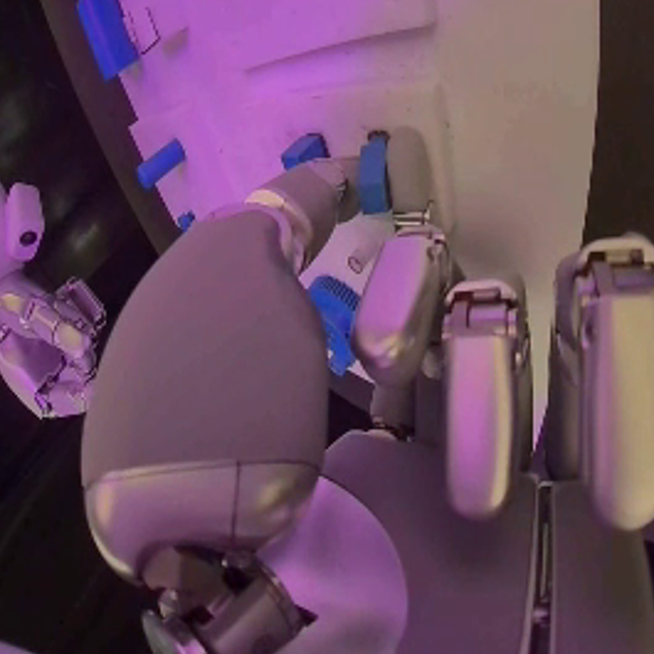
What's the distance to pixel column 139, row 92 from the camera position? Approx. 24.8 cm
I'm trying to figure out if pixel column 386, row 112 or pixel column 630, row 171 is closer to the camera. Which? Pixel column 630, row 171
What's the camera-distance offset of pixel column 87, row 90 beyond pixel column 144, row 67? Approx. 9.4 cm
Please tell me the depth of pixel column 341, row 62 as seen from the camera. Approx. 11.8 cm
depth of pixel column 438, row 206 Approx. 13.1 cm
